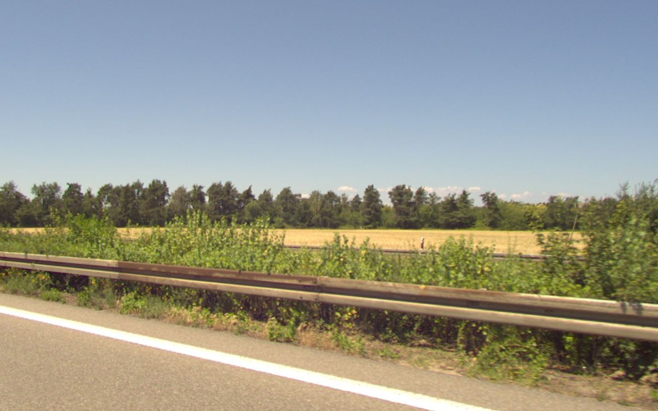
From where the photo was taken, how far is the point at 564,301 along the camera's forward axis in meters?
5.51

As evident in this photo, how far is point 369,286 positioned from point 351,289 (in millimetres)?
290

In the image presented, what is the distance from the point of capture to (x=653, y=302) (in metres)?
5.13

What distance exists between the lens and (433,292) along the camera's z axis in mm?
6182

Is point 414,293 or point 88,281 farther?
point 88,281

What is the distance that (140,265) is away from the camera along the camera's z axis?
870cm

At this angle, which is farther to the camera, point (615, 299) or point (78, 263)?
point (78, 263)

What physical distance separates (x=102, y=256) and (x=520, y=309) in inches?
311

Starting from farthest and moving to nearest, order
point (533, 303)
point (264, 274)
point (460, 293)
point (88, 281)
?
1. point (88, 281)
2. point (264, 274)
3. point (460, 293)
4. point (533, 303)

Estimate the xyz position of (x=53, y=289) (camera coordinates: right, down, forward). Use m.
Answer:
(-5.71, 1.70, 11.41)

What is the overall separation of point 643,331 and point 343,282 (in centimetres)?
289

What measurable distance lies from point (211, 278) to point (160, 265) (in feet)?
4.12

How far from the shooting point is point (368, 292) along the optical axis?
6.68 m

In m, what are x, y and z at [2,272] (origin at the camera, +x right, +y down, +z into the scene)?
(-7.35, 1.48, 12.20)

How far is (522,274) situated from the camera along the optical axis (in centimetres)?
628

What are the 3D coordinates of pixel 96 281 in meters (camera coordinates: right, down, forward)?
(-4.58, 1.46, 10.94)

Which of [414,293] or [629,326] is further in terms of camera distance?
[414,293]

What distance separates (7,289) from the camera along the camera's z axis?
10894 millimetres

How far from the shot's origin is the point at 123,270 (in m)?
9.15

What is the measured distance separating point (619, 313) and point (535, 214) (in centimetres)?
192

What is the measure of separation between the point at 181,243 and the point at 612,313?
694 centimetres

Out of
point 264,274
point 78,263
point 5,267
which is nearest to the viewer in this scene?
point 264,274

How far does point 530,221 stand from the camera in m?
6.99
